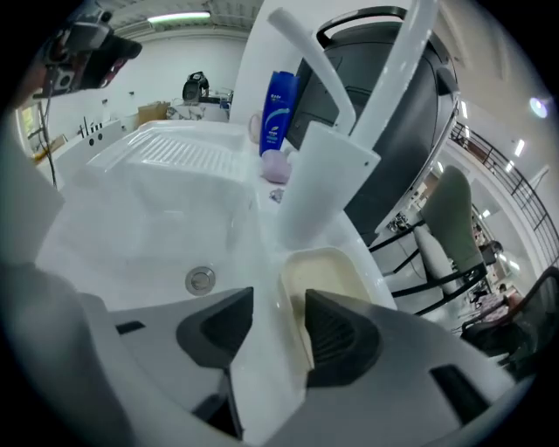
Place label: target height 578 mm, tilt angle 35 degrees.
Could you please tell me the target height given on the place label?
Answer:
The target height given is 578 mm.
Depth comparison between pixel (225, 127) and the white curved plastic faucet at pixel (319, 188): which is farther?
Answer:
pixel (225, 127)
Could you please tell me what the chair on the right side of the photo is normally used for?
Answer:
Sitting on.
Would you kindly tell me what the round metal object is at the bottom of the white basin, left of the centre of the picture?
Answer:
It is a sink drain.
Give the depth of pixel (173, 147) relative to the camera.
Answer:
about 26.6 cm
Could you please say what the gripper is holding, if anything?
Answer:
The gripper isn't holding anything; its jaws are open and empty.
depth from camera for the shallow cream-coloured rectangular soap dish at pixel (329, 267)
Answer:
about 12.8 cm
